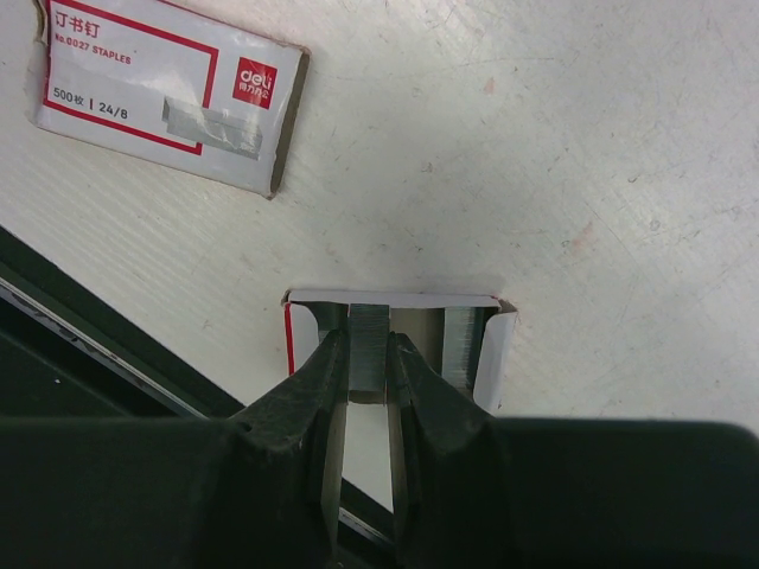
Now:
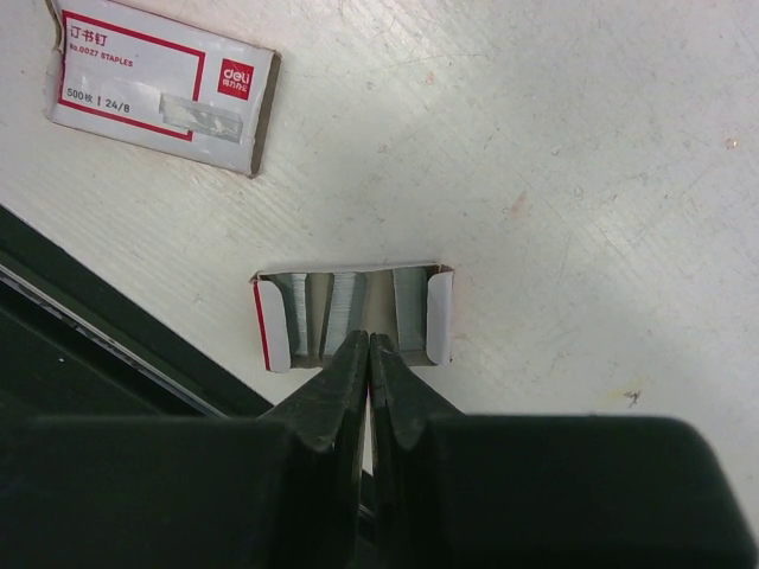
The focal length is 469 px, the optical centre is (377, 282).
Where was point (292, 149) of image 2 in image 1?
[319, 164]
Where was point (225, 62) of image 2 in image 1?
[243, 61]
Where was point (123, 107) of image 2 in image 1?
[120, 112]
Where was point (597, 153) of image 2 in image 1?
[682, 182]
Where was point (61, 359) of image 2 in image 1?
[57, 381]
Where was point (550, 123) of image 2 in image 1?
[631, 145]
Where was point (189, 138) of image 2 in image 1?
[197, 151]
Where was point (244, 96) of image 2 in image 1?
[265, 104]
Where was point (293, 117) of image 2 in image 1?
[322, 127]
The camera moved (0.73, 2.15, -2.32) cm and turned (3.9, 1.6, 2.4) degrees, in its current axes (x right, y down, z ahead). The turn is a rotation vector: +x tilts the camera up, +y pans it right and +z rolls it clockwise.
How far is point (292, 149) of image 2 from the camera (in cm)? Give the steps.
In image 1: (319, 164)
Lens distortion: small
With the camera's turn undone = (319, 164) rotated by (-3.9, -1.6, -2.4) degrees = (302, 200)
Parallax in y = 200 − 149 = 51 px
Pixels from centre = 200 − 282 = -82 px
Depth = (focal length × move down − pixels from centre × move ahead) / parallax = (469 × 2.15 − (-82) × (-2.32)) / 51 = (1008.35 − 190.24) / 51 = 818.11 / 51 = 16.0 cm
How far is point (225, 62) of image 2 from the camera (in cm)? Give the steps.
In image 1: (243, 61)
Lens distortion: small
With the camera's turn undone = (243, 61) rotated by (-3.9, -1.6, -2.4) degrees = (224, 103)
Parallax in y = 103 − 62 = 41 px
Pixels from centre = 103 − 282 = -179 px
Depth = (focal length × move down − pixels from centre × move ahead) / parallax = (469 × 2.15 − (-179) × (-2.32)) / 41 = (1008.35 − 415.28) / 41 = 593.07 / 41 = 14.5 cm
